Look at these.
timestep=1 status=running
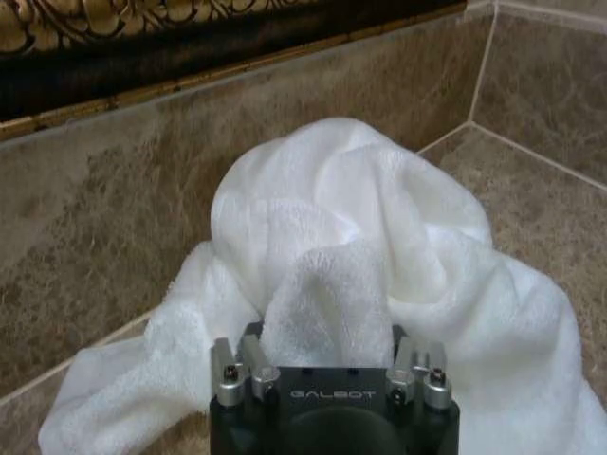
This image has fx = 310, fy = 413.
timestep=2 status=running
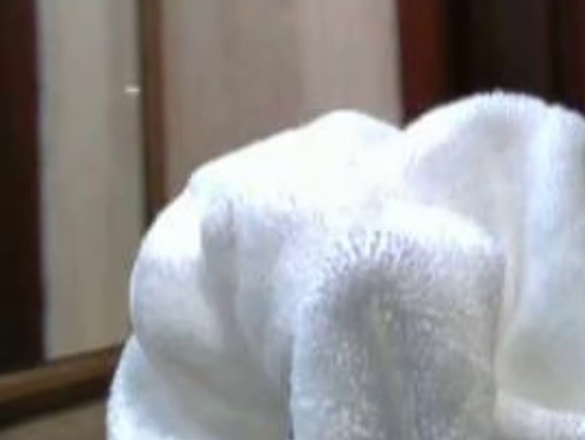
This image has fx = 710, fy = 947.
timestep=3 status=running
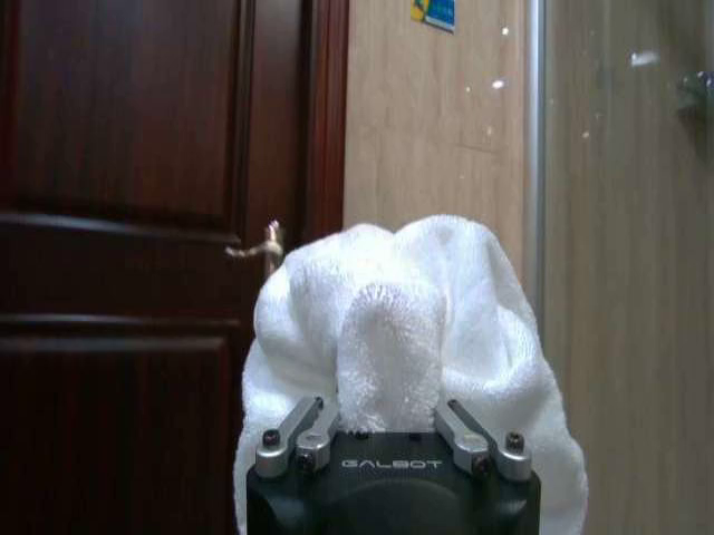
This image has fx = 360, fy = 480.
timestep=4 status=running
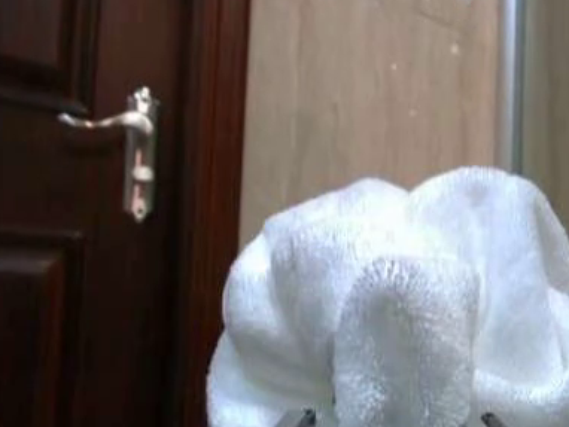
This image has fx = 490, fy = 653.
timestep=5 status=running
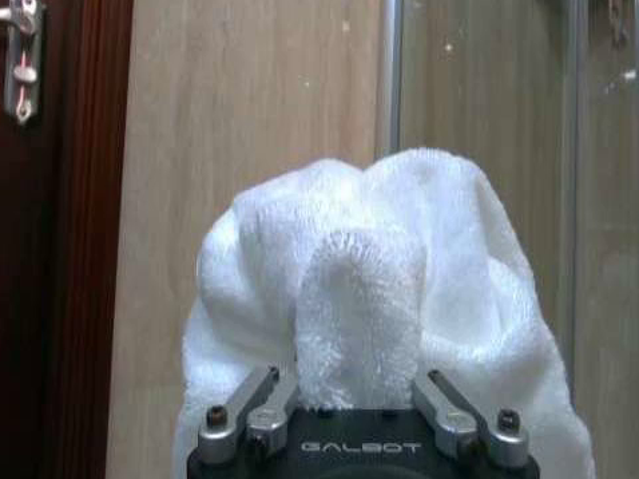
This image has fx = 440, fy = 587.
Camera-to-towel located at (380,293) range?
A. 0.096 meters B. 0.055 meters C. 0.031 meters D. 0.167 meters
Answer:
D
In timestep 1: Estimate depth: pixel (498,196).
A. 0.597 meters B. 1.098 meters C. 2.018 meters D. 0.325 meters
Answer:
D
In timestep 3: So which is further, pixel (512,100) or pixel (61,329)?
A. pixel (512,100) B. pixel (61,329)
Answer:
A
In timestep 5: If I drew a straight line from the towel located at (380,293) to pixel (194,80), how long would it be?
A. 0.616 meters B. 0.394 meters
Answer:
A
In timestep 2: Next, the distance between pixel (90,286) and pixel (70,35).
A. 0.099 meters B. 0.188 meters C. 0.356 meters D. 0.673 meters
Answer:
C
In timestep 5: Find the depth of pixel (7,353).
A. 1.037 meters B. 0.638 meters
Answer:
B
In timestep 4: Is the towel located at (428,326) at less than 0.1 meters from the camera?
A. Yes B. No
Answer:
B
